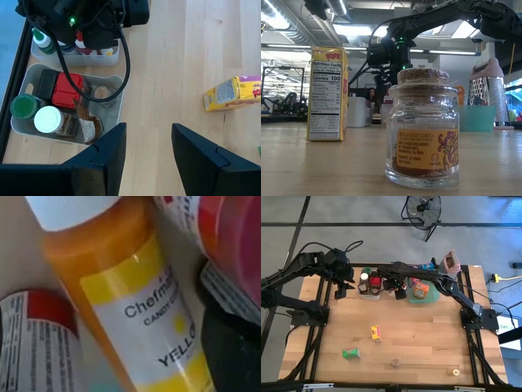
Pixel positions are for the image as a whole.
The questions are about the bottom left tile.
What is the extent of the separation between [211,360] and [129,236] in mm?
38

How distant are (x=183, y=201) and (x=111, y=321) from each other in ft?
0.129

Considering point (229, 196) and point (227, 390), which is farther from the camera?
point (227, 390)

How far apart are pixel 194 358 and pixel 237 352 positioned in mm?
31

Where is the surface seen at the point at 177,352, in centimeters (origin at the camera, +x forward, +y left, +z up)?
(11.9, -1.3, -1.7)

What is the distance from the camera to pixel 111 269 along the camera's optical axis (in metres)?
0.102

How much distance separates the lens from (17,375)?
0.338ft

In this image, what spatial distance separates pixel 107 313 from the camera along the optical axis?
0.360ft

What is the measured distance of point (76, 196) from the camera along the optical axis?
3.64 inches

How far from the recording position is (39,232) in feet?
0.423

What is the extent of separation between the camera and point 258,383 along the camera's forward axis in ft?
0.286

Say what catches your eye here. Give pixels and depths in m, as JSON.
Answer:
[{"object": "red-capped bottle", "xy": [35, 369], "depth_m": 0.106}, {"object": "yellow colouring bottle", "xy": [125, 290], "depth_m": 0.106}]

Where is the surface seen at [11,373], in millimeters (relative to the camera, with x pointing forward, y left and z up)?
(104, 32, -21)

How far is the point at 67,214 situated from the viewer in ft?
0.310

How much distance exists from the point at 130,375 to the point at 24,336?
0.034 meters

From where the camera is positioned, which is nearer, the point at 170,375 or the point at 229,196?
the point at 229,196

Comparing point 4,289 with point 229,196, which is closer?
point 229,196

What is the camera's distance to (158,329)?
0.114 meters
